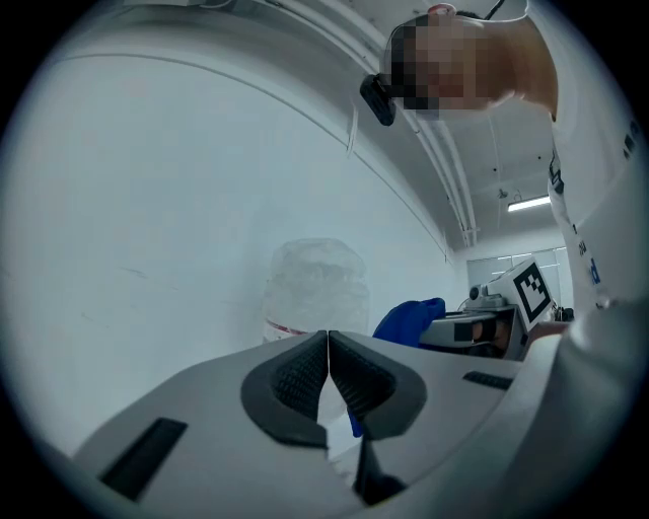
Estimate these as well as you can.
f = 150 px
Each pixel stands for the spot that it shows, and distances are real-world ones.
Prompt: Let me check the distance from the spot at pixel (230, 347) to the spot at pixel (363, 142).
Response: About 140.7 cm.

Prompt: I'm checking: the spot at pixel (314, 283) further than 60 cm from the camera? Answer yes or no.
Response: No.

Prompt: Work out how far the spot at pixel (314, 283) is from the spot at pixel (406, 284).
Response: About 98.3 cm.

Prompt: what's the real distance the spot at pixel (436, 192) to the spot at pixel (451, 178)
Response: About 83.3 cm.

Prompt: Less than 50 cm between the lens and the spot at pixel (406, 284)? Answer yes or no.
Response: No.

